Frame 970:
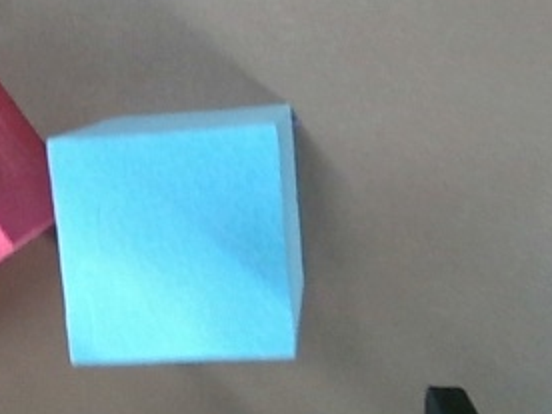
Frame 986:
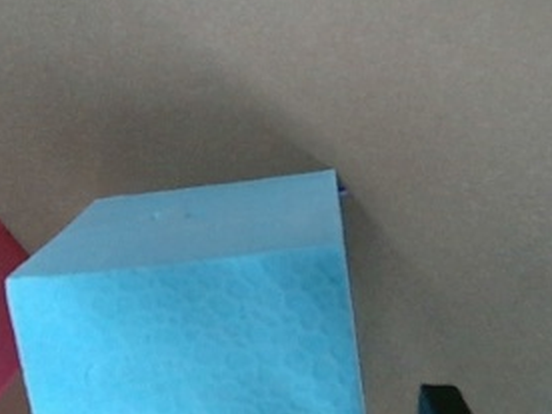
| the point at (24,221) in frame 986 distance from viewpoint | 19.4 cm |
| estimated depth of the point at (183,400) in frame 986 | 13.8 cm |
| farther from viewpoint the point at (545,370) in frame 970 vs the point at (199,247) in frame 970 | the point at (545,370) in frame 970 |
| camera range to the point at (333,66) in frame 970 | 24.4 cm |
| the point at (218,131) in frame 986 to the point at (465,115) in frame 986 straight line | 5.9 cm |
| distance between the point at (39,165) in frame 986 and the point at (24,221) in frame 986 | 1.5 cm |
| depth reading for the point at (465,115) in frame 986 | 18.4 cm |
